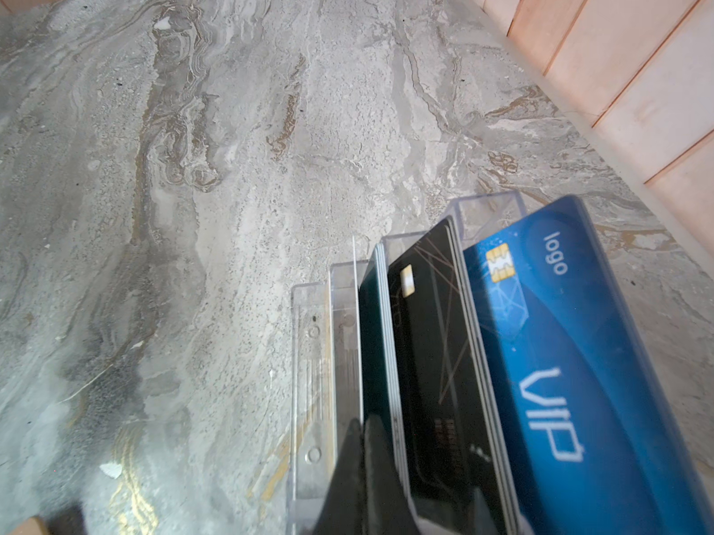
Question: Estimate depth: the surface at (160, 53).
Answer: About 30.3 centimeters.

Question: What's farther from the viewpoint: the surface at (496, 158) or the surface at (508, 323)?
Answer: The surface at (496, 158).

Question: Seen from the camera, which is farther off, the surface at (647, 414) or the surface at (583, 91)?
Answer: The surface at (583, 91).

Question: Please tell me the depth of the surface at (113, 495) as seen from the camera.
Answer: About 16.3 centimeters.

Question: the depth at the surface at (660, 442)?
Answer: About 6.4 centimeters.

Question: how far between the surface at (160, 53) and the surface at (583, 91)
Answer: About 40.8 centimeters.

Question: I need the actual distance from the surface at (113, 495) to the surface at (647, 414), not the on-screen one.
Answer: About 23.2 centimeters.

